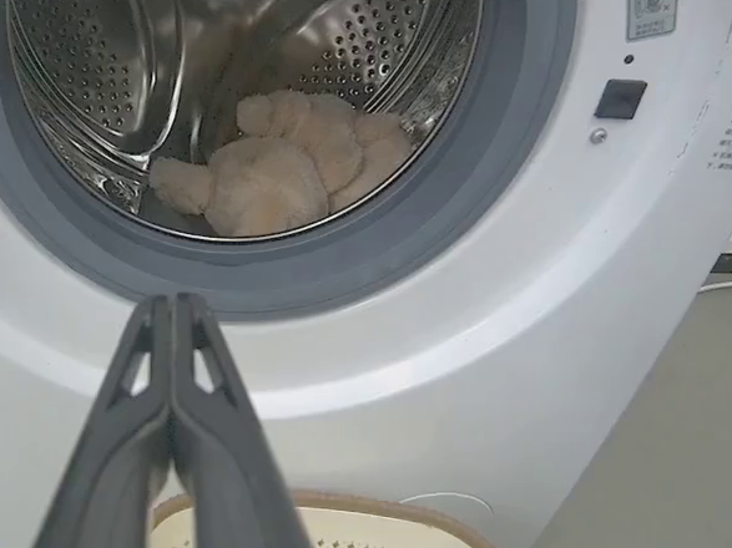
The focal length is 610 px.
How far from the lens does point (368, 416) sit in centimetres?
48.1

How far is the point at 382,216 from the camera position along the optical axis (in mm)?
457

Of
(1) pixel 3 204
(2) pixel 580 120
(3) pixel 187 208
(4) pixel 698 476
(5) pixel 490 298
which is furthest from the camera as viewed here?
(4) pixel 698 476

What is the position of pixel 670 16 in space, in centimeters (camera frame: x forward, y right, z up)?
(37.3, 15.7, 13.7)

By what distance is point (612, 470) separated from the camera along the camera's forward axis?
82.3 centimetres

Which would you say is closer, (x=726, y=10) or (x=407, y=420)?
(x=726, y=10)

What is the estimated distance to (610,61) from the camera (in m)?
0.380

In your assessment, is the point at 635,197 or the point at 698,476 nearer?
the point at 635,197

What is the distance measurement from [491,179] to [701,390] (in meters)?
0.721

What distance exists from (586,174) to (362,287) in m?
0.152

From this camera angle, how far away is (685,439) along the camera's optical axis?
2.937 ft

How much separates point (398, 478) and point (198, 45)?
0.489 meters

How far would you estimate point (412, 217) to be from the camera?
432 mm

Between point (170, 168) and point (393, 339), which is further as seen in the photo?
point (170, 168)

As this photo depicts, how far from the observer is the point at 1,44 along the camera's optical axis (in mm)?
293

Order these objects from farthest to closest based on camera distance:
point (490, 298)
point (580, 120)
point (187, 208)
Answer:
1. point (187, 208)
2. point (490, 298)
3. point (580, 120)

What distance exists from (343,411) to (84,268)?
8.69 inches

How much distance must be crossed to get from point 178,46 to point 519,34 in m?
0.424

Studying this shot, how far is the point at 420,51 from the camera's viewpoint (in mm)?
742

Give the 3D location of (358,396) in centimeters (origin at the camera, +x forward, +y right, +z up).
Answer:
(47.2, -0.8, -9.2)

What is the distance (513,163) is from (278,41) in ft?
1.262

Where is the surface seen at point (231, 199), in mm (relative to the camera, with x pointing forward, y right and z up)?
(614, -137, 76)

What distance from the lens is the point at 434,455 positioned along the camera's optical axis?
0.523 meters
